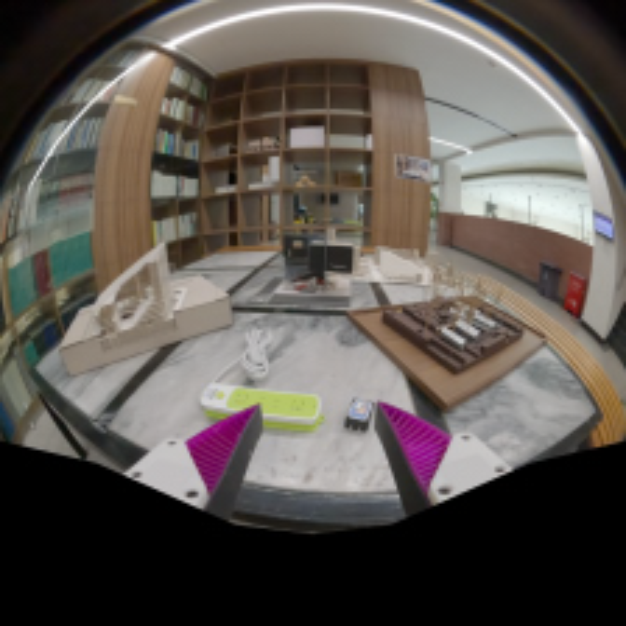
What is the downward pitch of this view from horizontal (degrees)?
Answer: 24
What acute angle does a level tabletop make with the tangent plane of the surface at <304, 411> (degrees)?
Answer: 3
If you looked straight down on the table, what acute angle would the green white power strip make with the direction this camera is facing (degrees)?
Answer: 86
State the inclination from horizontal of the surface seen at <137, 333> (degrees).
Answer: 87
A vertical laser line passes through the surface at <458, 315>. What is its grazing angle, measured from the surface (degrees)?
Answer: 86
